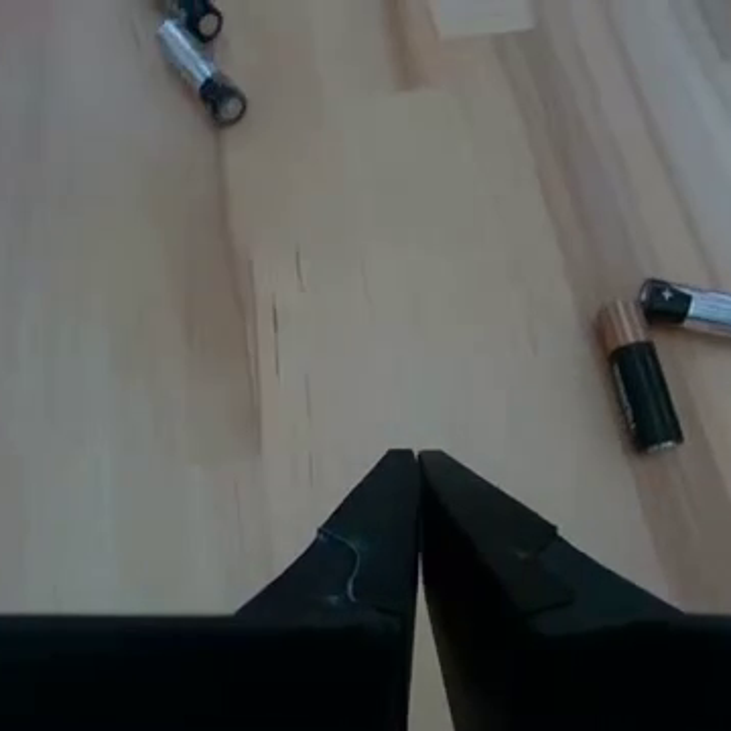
If a robot asked for the rightmost of the silver-and-black battery at column 214, row 88 and the copper-banded battery at column 620, row 321 picked the silver-and-black battery at column 214, row 88, did it make a mistake? Answer in JSON. -> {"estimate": "yes"}
Which appears later when sweeping across the photo from left to right, the copper-banded battery at column 620, row 321 or the silver-and-black battery at column 214, row 88? Answer in JSON. -> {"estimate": "the copper-banded battery"}
A graduated filter darkens the photo progressively toward its top edge. Which of the black-and-silver battery at column 719, row 313 or the silver-and-black battery at column 214, row 88 gets darkened more? Answer in JSON. -> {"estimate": "the silver-and-black battery"}
For someone facing the lens head-on, which arm, right or left, could reach the black-and-silver battery at column 719, row 313 without crossing their body? Answer in JSON. -> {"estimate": "left"}
